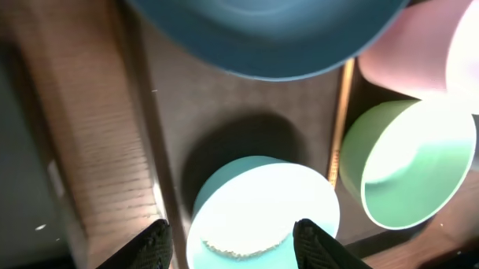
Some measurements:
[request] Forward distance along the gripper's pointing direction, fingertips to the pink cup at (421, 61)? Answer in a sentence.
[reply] Along the tool axis, the pink cup at (421, 61) sits beyond the tool tip by 0.092 m.
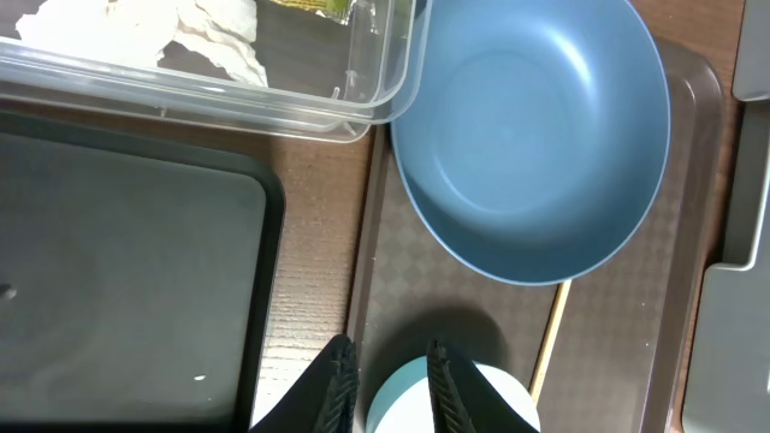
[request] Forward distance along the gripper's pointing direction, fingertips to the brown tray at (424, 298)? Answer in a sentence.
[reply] Along the tool axis, the brown tray at (424, 298) sits beyond the tool tip by 0.153 m.
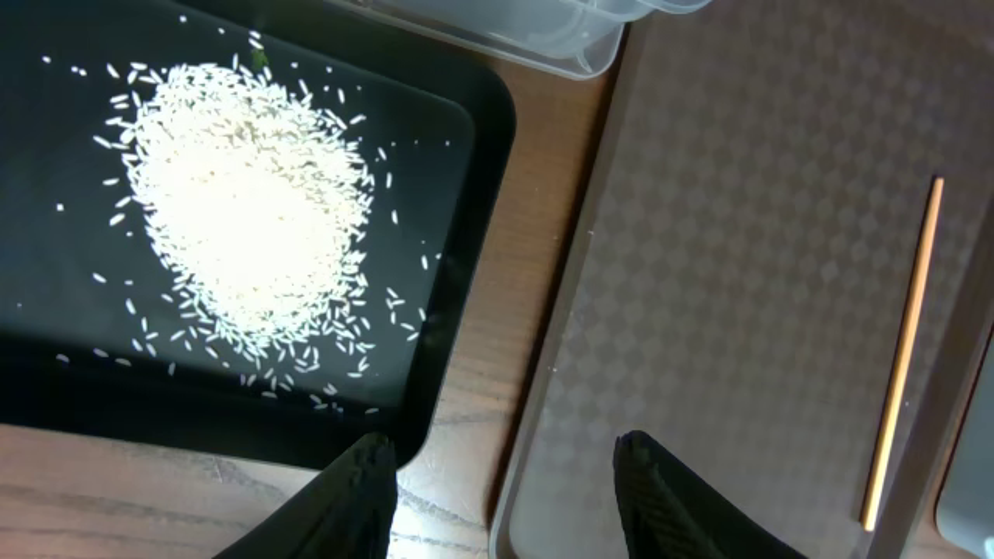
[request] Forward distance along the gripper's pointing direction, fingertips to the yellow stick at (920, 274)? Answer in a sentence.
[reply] Along the tool axis, the yellow stick at (920, 274) sits beyond the tool tip by 0.228 m.
